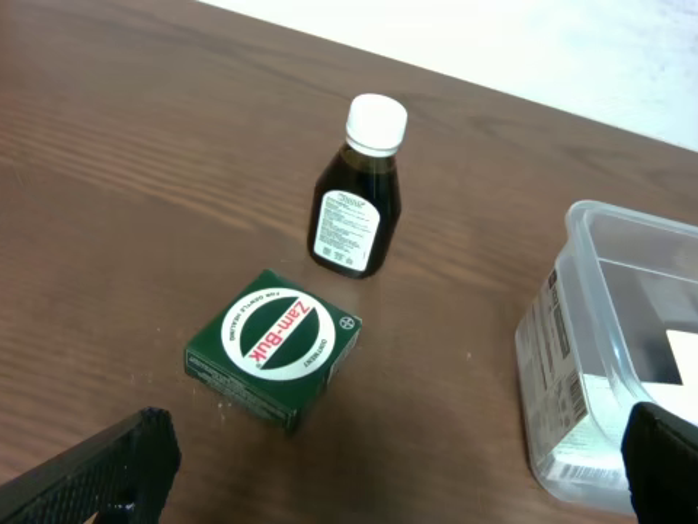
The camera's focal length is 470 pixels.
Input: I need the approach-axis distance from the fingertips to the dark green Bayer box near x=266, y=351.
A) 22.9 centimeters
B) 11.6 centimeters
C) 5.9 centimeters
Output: B) 11.6 centimeters
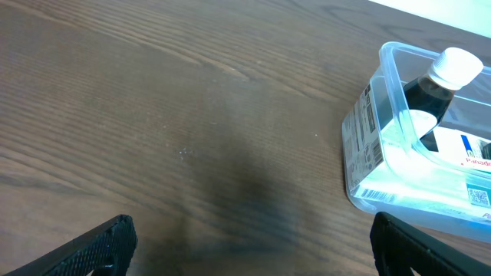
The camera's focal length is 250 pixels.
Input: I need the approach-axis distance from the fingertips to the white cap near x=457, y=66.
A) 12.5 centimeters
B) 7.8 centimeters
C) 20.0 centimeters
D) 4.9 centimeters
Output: A) 12.5 centimeters
